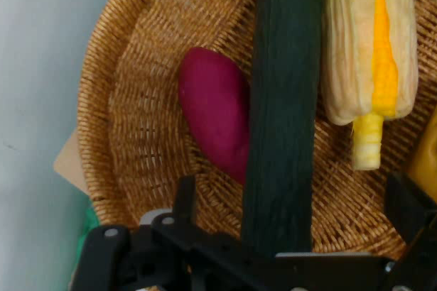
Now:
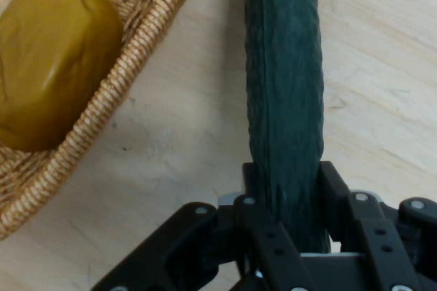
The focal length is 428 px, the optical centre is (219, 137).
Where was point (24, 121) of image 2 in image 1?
out of view
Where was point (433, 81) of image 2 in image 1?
out of view
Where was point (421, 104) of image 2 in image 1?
out of view
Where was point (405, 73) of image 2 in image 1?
out of view
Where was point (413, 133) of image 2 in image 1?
out of view
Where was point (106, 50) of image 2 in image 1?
out of view
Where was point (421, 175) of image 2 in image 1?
out of view
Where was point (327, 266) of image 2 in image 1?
on the gripper
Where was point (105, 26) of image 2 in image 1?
out of view
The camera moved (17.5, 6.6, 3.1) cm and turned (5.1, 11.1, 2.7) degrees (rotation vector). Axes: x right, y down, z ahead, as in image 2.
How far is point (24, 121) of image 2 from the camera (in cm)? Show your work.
Same point in image 1: out of view, so can't triangulate
Depth ≈ 20.5 cm
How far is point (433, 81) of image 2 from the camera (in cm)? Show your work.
Same point in image 1: out of view, so can't triangulate
Depth ≈ 26.6 cm
